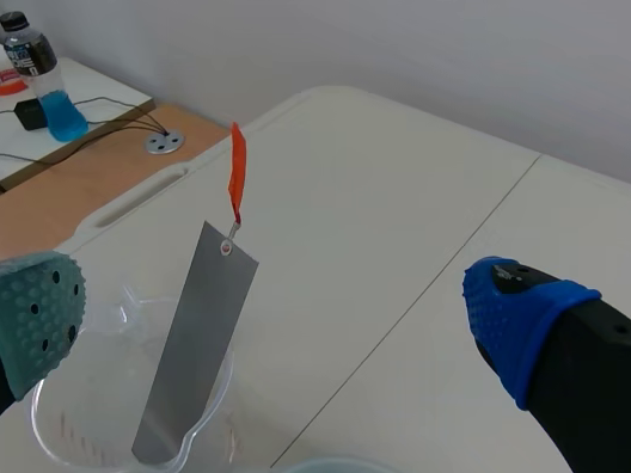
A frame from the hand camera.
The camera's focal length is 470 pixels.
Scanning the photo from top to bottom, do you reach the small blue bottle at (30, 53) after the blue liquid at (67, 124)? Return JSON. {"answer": "no"}
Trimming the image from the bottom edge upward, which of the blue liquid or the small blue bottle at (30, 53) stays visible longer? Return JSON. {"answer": "the small blue bottle"}
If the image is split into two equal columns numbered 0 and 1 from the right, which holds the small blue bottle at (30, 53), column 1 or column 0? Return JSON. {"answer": "column 1"}
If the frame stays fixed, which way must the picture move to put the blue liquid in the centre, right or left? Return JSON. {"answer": "right"}
